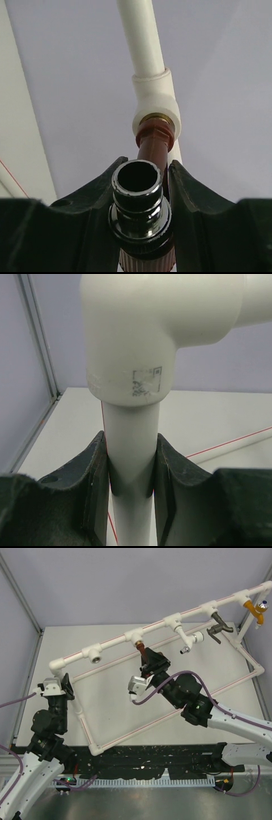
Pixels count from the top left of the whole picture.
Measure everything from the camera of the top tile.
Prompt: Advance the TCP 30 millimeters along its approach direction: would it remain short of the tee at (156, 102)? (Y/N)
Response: Y

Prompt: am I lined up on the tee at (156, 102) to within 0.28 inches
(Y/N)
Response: N

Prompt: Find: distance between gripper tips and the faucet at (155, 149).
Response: 0.019 meters

